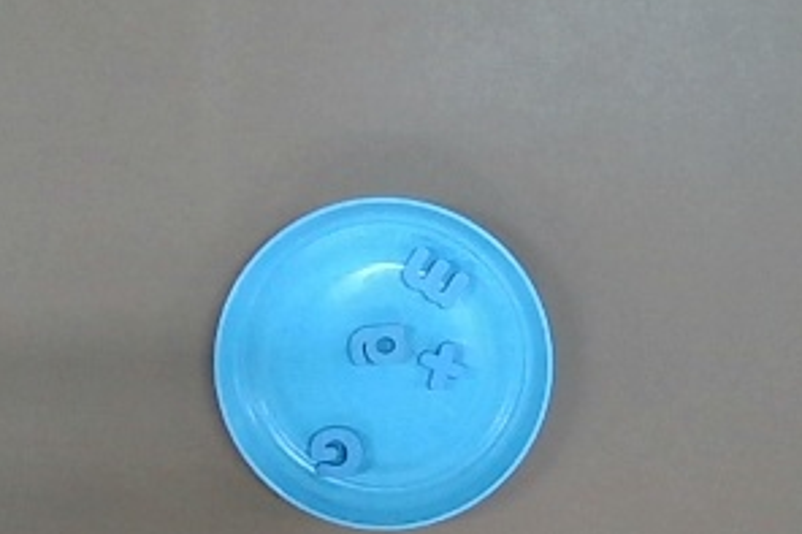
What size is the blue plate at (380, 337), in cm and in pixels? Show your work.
True span ≈ 19.7 cm
Edge pixels: (215, 364), (551, 364)
Span in pixels = 551 − 215 = 336 px
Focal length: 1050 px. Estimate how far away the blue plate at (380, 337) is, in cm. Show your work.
Distance = focal length × true span / span in pixels = 1050 × 19.7 / 336 = 61.6 cm
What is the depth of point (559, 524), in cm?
65.4
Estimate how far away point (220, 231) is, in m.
0.62
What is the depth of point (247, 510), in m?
0.66
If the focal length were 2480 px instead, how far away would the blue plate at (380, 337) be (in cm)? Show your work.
Distance = focal length × true span / span in pixels = 2480 × 19.7 / 336 = 145.4 cm
